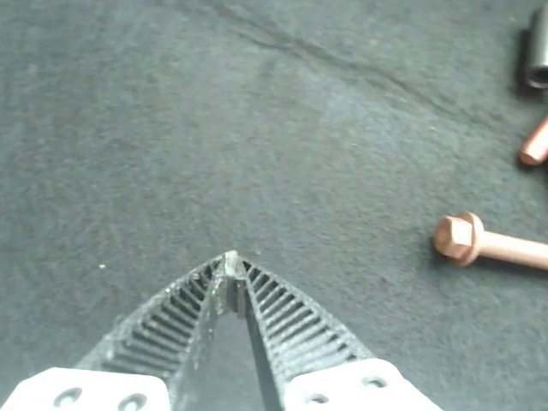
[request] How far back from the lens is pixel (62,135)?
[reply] 0.159 meters
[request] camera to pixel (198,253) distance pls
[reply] 0.150 meters
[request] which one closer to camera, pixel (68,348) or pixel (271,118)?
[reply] pixel (68,348)
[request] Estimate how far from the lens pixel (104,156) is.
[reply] 0.158 meters
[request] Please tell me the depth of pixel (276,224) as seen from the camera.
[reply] 0.154 meters
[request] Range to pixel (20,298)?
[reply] 0.144 meters
